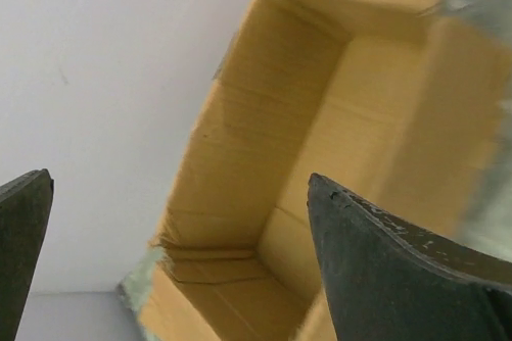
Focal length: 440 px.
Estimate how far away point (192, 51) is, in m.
0.401
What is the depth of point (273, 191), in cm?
43.1
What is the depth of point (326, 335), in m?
0.263
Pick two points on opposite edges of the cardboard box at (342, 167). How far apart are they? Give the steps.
Real size ~ 18.9 cm
Edge pixels: (202, 108), (460, 217)
Size in pixels = sqrt((460 - 202)**2 + (217 - 108)**2) = 280 px
